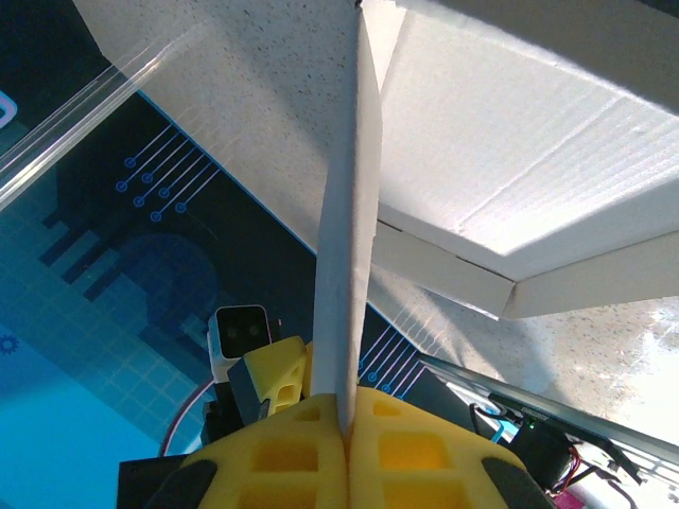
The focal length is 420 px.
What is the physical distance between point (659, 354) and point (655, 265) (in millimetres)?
95

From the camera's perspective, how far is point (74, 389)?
0.658 meters

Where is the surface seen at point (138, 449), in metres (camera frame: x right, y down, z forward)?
(-0.334, 0.314, 0.677)

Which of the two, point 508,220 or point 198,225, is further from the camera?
point 198,225

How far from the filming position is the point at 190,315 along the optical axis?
0.711 m

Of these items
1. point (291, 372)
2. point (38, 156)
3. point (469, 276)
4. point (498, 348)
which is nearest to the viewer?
point (291, 372)

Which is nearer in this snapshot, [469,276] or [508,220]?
[508,220]

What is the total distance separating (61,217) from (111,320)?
7.28 inches

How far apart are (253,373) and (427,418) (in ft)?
0.610

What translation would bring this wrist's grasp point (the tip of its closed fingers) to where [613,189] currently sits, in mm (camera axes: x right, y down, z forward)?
(107, -62, 70)

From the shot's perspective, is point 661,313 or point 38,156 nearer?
point 661,313

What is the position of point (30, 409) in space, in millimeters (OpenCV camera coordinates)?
(-484, 235, 640)

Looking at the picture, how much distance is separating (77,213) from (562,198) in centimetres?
72.1

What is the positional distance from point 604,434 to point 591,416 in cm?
3.3

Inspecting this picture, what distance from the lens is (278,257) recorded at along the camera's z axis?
0.759 m

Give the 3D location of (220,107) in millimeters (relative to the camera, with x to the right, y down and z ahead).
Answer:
(-127, -159, 433)

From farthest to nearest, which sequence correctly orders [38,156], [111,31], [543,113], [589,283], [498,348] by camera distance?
1. [38,156]
2. [111,31]
3. [498,348]
4. [589,283]
5. [543,113]

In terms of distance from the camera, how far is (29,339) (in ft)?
2.114

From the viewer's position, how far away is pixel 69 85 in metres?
0.619

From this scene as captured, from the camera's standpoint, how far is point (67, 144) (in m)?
0.656

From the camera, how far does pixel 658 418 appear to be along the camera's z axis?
300 millimetres

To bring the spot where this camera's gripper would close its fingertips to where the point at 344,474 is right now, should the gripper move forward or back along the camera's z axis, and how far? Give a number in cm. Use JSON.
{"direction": "back", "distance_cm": 3.3}

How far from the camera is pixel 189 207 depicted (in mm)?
720

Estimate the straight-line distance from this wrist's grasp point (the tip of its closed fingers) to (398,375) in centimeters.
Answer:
75.0

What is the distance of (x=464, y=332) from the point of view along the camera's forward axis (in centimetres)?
46.6

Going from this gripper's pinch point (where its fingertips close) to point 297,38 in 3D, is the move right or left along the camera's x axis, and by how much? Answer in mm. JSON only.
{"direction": "left", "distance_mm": 26}

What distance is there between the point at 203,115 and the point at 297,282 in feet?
1.158
